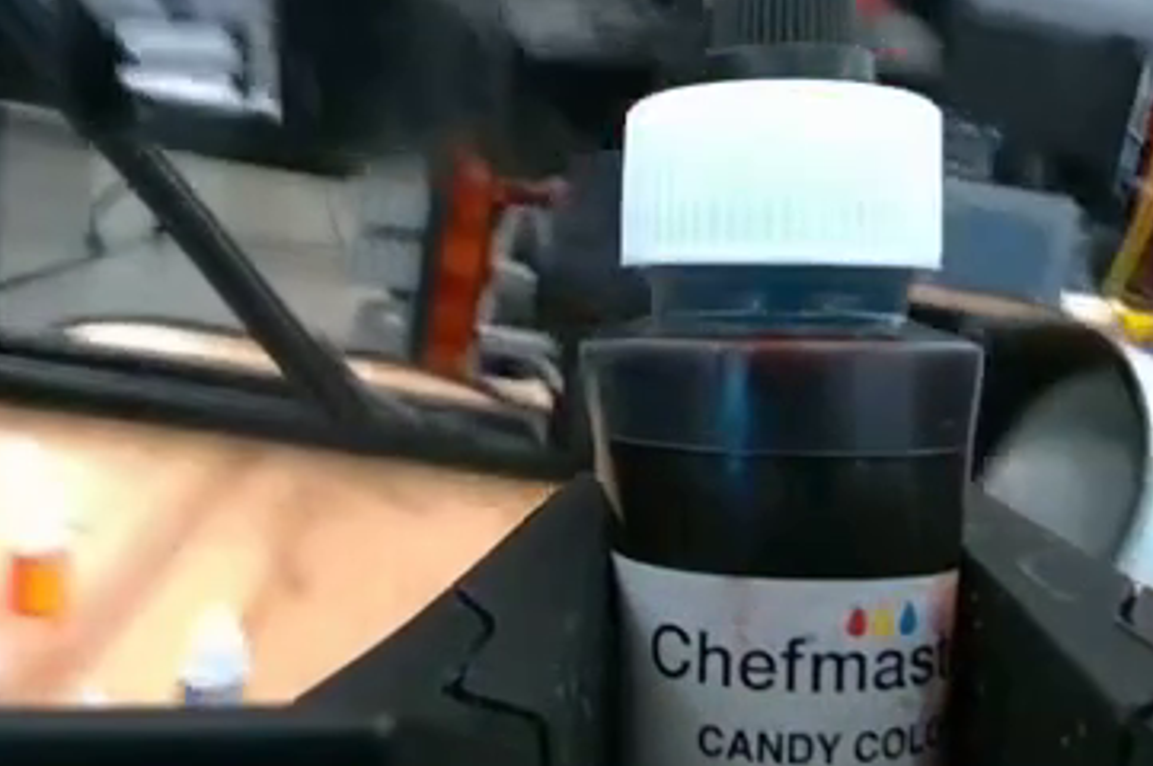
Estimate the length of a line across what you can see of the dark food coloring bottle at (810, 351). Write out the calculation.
Physical span ≈ 3.2 cm
Edge pixels: (586, 351), (975, 351)
Span in pixels = 975 - 586 = 389 px
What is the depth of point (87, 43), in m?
0.199
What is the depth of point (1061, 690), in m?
0.066
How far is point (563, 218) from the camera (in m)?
0.550
